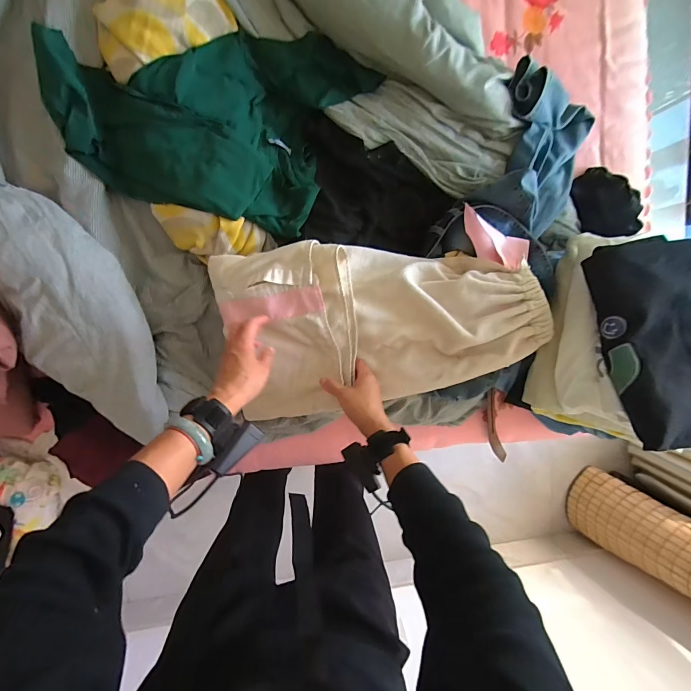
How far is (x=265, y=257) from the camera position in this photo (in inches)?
21.40

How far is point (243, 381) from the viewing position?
44.8 cm

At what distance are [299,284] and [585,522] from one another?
54.88 inches

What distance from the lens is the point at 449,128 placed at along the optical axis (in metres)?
0.617

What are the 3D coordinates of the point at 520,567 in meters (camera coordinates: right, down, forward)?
(0.569, 0.720, 1.150)

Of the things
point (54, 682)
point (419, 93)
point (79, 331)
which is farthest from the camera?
point (419, 93)

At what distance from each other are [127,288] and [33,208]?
0.166 meters

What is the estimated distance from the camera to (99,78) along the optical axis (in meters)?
0.549

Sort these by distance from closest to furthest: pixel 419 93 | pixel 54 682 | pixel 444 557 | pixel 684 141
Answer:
pixel 54 682
pixel 444 557
pixel 419 93
pixel 684 141

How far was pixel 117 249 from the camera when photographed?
0.623 meters

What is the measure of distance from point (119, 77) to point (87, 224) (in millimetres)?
229

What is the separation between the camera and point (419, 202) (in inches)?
25.35

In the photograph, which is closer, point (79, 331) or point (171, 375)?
point (79, 331)

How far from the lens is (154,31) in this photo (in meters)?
0.520

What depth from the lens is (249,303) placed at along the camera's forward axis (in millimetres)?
552

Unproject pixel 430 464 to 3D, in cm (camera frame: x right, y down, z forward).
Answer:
(30.8, 42.9, 127.5)

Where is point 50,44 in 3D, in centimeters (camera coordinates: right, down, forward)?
(-42.6, -43.5, 51.1)

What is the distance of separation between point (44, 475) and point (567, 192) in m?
1.113

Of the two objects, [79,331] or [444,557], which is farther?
[79,331]

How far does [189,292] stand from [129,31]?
38.2cm

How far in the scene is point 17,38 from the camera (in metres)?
0.548

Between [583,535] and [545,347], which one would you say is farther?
[583,535]

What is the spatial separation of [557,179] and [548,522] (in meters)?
1.230
